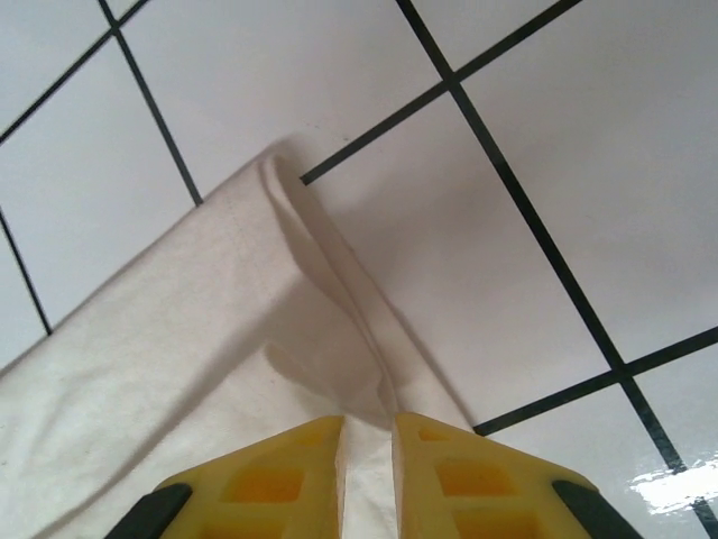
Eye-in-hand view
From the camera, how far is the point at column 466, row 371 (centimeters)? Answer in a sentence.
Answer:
The distance between the lens and the point at column 466, row 371 is 13.9 centimeters.
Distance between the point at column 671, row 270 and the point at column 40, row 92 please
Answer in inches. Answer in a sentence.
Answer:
The distance separating the point at column 671, row 270 and the point at column 40, row 92 is roughly 9.9 inches.
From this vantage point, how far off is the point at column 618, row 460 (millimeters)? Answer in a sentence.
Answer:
From the lens, the point at column 618, row 460 is about 125 millimeters away.
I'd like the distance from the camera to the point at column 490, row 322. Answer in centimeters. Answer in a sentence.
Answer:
Along the camera's viewing axis, the point at column 490, row 322 is 13.6 centimeters out.
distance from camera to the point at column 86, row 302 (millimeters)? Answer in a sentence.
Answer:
From the viewpoint of this photo, the point at column 86, row 302 is 190 millimeters away.
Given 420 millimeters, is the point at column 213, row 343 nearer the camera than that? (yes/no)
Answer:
yes
